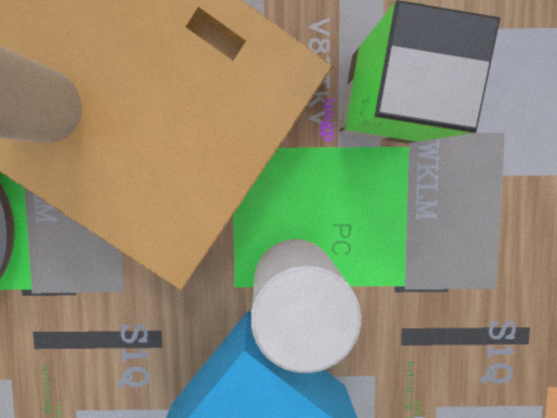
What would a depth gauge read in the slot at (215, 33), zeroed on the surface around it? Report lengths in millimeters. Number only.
12
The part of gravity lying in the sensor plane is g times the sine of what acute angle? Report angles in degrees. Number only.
5
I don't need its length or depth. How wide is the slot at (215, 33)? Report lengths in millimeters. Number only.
8
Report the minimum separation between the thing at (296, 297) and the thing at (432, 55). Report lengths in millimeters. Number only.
45
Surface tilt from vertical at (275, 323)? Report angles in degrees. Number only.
90
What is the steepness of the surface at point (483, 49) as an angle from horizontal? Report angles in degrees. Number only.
0
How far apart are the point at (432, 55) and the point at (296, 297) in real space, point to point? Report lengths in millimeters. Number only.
77
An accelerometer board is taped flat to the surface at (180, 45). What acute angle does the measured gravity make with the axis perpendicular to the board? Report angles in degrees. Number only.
0
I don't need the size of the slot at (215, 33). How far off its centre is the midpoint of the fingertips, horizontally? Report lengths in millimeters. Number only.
106
